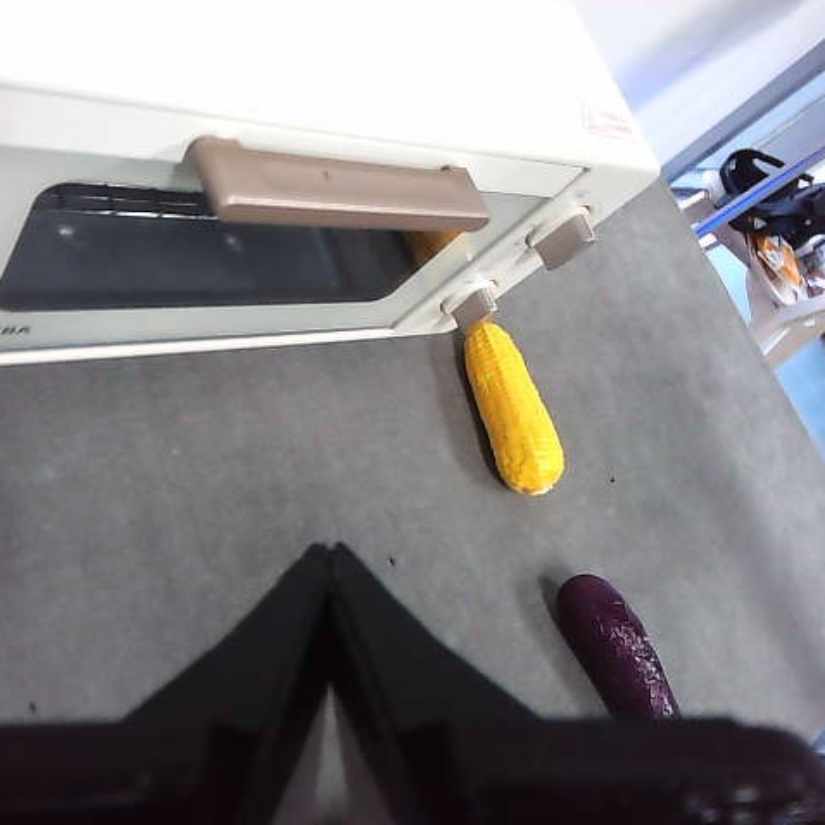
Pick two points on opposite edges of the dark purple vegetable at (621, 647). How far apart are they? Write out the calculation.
Actual span ~ 4.5 cm
Opposite edges: (583, 667), (647, 635)
Apparent span = sqrt((647 - 583)**2 + (667 - 635)**2) = 72 px
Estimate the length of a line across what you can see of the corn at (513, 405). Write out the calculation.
Actual span ~ 4.0 cm
Opposite edges: (483, 416), (538, 398)
Apparent span = sqrt((538 - 483)**2 + (416 - 398)**2) = 58 px
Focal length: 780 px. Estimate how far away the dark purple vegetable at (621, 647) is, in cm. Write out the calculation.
Distance = focal length * actual span / apparent span = 780 * 4.5 / 72 = 48.8 cm
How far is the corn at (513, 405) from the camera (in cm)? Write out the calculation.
Distance = focal length * actual span / apparent span = 780 * 4.0 / 58 = 53.8 cm
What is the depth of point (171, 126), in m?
0.25
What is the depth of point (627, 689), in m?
0.49
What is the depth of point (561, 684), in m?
0.50
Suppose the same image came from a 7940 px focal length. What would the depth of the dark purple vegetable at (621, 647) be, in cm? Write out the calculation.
Distance = focal length * actual span / apparent span = 7940 * 4.5 / 72 = 496.2 cm
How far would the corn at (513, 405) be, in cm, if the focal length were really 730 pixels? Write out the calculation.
Distance = focal length * actual span / apparent span = 730 * 4.0 / 58 = 50.3 cm
